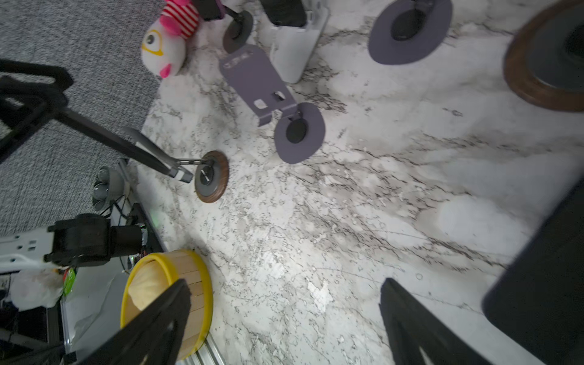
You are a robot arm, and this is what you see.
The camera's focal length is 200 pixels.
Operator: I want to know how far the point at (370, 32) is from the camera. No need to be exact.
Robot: I'd estimate 262 mm.
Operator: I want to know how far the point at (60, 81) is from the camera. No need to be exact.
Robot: I'd estimate 213 mm.
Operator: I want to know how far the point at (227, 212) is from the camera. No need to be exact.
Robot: I'd estimate 355 mm.
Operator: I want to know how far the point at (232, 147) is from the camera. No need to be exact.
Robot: I'd estimate 374 mm.
